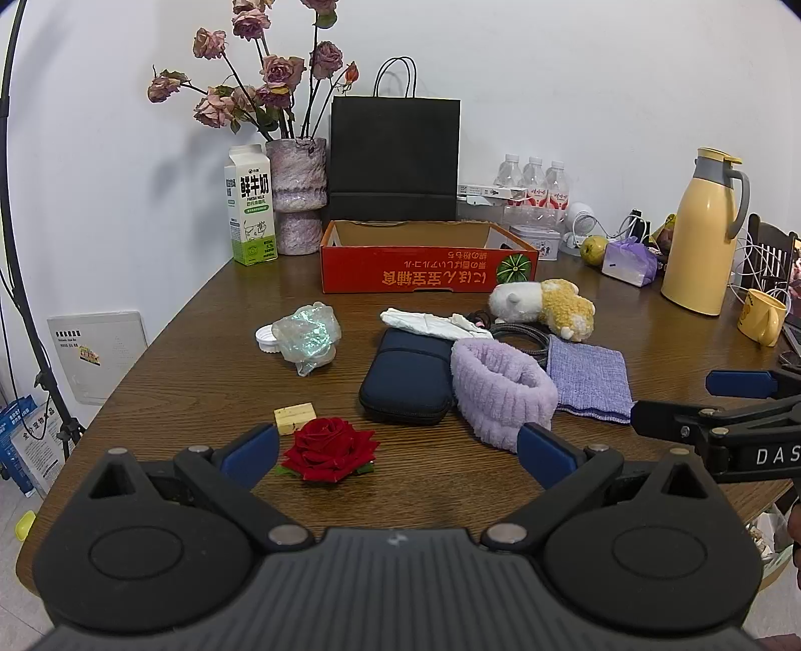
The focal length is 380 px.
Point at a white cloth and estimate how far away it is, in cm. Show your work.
Location: (424, 320)
Endpoints: (382, 320), (488, 330)
Apparent size = √((488 - 382)² + (330 - 320)²) = 106 px
True size ≈ 10.8 cm
Depth = focal length × true size / apparent size = 380 × 10.8 / 106 = 38.7 cm
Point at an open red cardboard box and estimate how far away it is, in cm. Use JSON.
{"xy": [424, 269], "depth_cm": 52.4}
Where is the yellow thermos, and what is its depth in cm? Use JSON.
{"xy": [703, 234], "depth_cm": 48.1}
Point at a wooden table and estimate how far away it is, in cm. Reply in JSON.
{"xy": [201, 380], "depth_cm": 32.8}
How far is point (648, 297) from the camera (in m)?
0.590
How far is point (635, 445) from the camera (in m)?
0.255
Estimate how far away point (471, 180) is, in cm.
80.2
